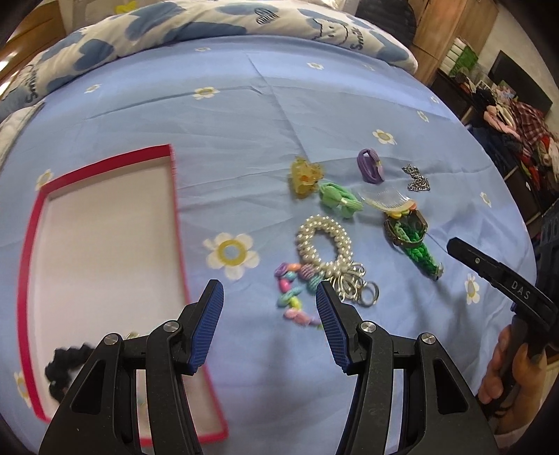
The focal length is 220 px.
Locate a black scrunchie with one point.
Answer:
(63,368)

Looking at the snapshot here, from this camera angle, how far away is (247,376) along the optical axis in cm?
14.1

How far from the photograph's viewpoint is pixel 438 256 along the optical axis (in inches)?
8.80

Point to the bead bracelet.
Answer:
[293, 298]

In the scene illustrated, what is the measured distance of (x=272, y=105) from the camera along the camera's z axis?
316 millimetres

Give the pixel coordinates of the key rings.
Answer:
[356, 287]

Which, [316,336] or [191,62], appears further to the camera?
[191,62]

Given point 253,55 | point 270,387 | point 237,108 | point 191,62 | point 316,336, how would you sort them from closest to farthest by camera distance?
point 270,387, point 316,336, point 237,108, point 191,62, point 253,55

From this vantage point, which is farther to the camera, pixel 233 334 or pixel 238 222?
pixel 238 222

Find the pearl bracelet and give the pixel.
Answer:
[323,245]

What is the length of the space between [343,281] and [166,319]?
161mm

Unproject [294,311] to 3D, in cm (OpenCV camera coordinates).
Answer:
(2.1, 6.7, 17.0)

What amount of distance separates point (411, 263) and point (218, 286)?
8.60 inches

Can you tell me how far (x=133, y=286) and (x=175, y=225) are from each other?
0.073 metres

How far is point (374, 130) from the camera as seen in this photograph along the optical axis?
1.111 feet

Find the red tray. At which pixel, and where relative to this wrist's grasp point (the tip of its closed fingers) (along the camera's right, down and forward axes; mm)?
(172, 210), offset (-100, -55, 75)

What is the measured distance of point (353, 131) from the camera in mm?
320

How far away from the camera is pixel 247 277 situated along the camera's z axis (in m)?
0.185

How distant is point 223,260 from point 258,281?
3.6cm

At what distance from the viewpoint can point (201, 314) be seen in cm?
8.6

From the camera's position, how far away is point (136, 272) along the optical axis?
0.554 feet

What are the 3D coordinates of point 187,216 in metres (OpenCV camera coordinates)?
(-0.082, -0.014, 0.205)

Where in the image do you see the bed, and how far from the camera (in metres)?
(245, 133), 0.273 metres
